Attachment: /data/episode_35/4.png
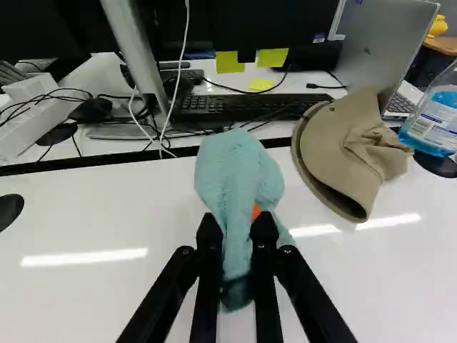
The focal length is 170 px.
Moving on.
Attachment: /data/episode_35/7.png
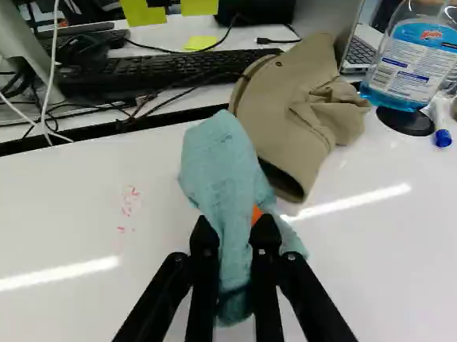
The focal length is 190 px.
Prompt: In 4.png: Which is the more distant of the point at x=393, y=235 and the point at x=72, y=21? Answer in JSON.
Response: {"estimate": "point at x=72, y=21"}

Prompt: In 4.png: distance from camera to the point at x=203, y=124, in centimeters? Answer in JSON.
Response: {"estimate_cm": 40.0}

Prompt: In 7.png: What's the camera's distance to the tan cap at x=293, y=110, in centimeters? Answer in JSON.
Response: {"estimate_cm": 28.0}

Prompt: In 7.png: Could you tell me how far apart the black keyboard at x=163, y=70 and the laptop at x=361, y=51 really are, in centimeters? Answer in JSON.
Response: {"estimate_cm": 43.8}

